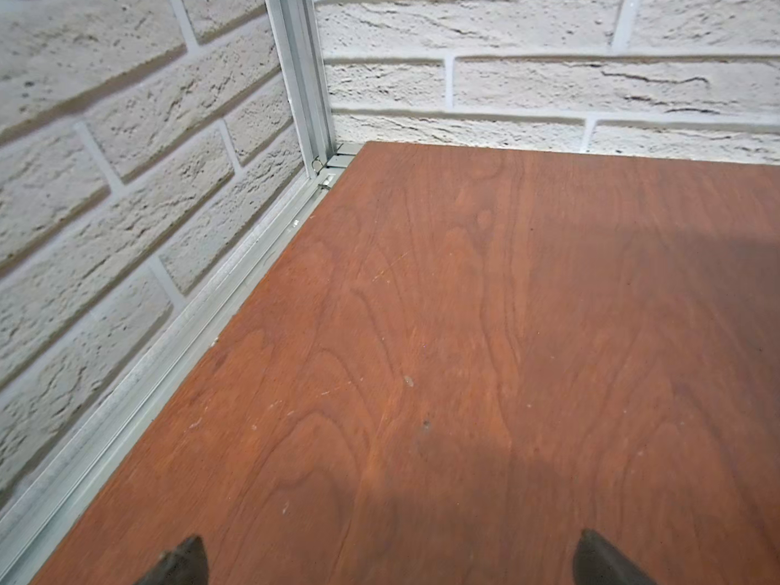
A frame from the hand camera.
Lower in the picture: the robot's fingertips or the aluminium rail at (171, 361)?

The robot's fingertips are lower in the picture.

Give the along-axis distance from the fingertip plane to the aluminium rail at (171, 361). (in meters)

I'd say 0.17 meters.

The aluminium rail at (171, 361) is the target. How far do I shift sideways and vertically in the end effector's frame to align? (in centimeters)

Move the gripper 16 centimeters to the left and 5 centimeters down.

